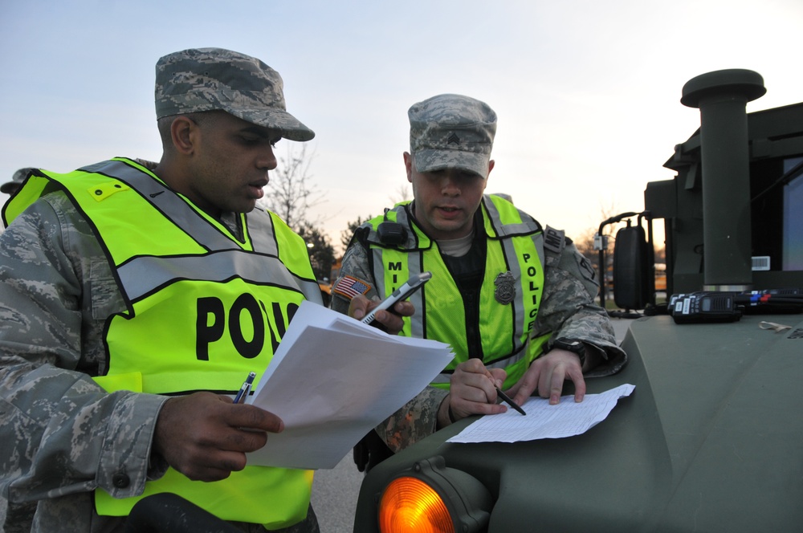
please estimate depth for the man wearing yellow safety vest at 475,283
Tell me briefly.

The man wearing yellow safety vest at 475,283 sits about 1.51 meters away.

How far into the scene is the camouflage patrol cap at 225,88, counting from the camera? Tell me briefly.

Looks like 1.26 meters.

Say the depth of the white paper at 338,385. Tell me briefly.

1.01 meters.

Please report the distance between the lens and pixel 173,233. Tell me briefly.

Approximately 1.18 meters.

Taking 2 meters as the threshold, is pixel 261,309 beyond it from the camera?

nope

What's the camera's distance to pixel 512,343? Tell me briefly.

The depth is 1.50 meters.

